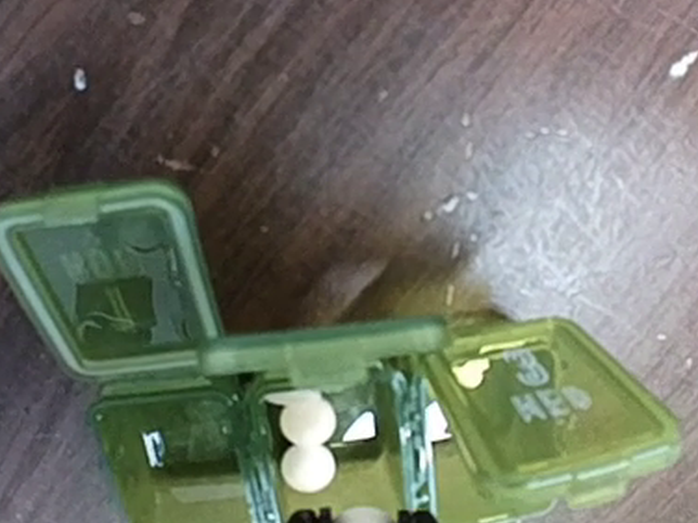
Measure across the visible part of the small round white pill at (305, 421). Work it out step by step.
True size ≈ 1.2 cm
Endpoints: (279, 421), (336, 421)
Size in the image = 336 − 279 = 57 px
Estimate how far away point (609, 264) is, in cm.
12.9
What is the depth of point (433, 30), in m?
0.12
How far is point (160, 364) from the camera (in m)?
0.10
